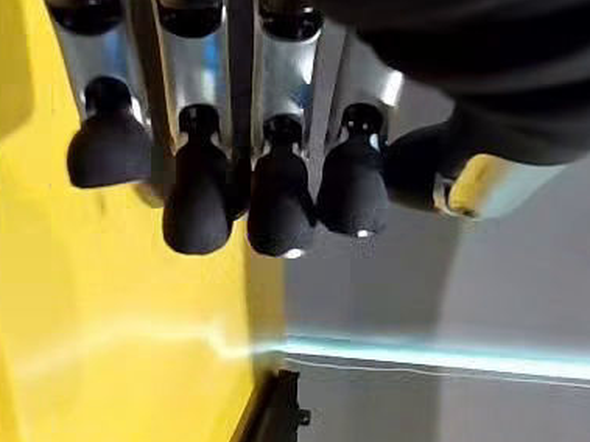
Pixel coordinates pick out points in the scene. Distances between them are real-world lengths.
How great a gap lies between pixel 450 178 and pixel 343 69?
0.034 metres

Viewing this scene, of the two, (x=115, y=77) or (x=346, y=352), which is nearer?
(x=115, y=77)

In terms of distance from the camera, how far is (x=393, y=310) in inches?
36.31

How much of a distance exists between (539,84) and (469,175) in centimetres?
4.1

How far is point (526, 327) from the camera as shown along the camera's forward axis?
0.882 metres

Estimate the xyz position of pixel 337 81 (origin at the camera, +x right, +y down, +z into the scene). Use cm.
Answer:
(0.9, -3.2, 11.5)

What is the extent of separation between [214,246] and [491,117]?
0.213 feet

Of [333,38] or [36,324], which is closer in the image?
[333,38]

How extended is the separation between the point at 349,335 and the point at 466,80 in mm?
918

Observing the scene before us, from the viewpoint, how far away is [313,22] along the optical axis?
101 mm

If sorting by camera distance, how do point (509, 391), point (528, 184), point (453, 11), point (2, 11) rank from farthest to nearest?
point (509, 391), point (2, 11), point (528, 184), point (453, 11)

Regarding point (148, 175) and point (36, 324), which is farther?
point (36, 324)

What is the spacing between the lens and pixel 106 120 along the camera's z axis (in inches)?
4.28

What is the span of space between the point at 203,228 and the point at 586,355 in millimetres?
947

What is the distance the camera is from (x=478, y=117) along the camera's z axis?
0.084 m

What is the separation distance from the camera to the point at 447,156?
10.7 cm

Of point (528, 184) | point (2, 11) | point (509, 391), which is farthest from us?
point (509, 391)

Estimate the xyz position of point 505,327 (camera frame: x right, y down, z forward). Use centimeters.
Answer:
(37.0, 19.0, 88.8)

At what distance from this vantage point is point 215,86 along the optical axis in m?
0.115

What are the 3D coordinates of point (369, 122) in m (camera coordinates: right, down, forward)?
(0.017, -0.023, 0.115)

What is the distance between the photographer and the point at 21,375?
0.596ft

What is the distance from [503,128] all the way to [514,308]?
88.2 cm

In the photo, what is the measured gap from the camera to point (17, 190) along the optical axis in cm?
17.2
